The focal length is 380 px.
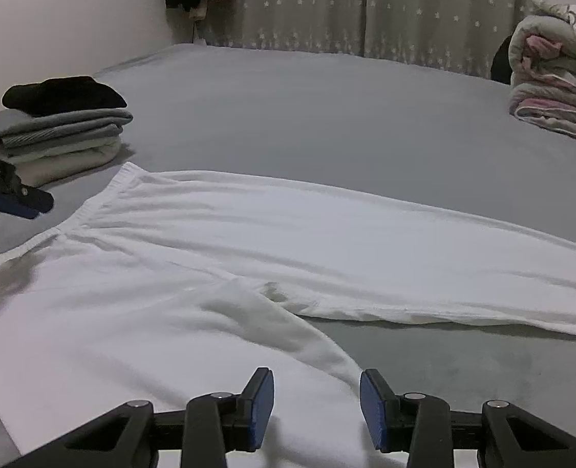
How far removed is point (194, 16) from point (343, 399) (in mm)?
2791

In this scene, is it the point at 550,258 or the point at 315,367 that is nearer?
the point at 315,367

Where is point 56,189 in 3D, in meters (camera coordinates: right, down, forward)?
(-0.285, -0.064, 0.409)

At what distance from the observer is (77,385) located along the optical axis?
7.11 inches

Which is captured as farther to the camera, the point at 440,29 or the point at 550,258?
the point at 440,29

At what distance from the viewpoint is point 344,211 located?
0.33 meters

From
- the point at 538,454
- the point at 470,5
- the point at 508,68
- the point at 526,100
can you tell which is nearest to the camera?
the point at 538,454

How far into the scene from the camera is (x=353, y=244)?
289 millimetres

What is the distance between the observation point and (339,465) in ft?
0.48

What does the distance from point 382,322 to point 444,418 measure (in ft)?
0.49

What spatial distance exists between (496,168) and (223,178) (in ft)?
1.13

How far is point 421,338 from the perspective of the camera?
21.2 cm

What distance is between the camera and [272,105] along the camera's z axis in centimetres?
66.6

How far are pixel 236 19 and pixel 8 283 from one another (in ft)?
8.79

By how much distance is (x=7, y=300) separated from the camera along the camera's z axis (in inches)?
9.50

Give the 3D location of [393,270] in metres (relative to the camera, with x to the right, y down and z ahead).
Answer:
(0.073, 0.024, 0.260)

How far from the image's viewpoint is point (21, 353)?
0.649 feet
